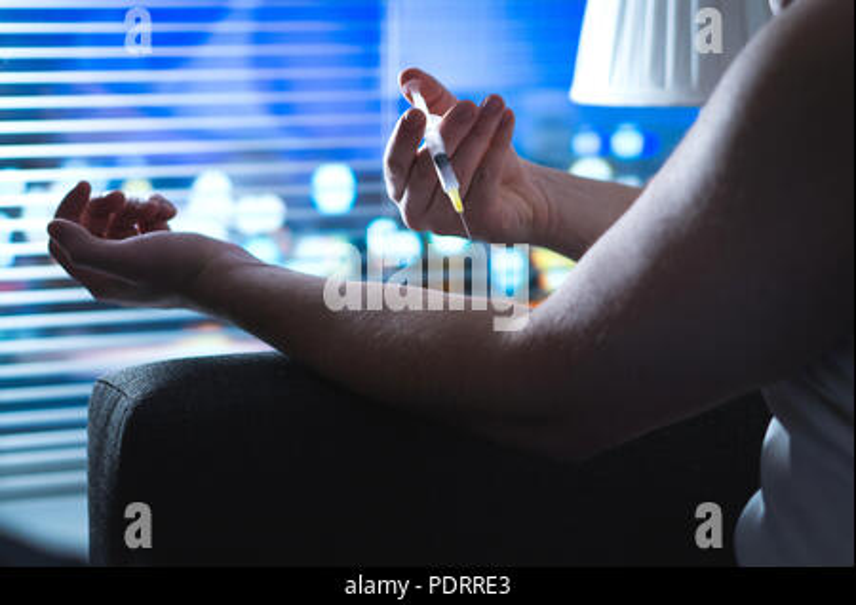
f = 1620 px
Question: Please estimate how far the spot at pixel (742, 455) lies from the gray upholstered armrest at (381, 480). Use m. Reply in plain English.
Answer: It's about 0.262 meters.

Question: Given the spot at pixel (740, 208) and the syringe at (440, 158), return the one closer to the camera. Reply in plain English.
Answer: The nearer one is the spot at pixel (740, 208).

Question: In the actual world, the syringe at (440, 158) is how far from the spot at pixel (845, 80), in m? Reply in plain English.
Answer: Estimated: 0.387 meters.

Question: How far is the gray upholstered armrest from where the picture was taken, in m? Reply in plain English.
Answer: I'd say 1.065 meters.

